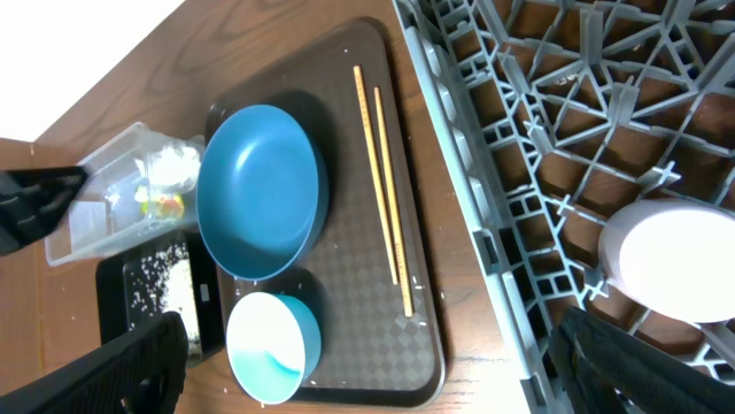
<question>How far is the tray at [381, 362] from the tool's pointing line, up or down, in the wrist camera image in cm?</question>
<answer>down: 23.6 cm</answer>
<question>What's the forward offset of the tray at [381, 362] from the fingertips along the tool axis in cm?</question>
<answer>21.0 cm</answer>
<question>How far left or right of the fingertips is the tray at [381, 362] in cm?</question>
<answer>right: 1.7 cm</answer>
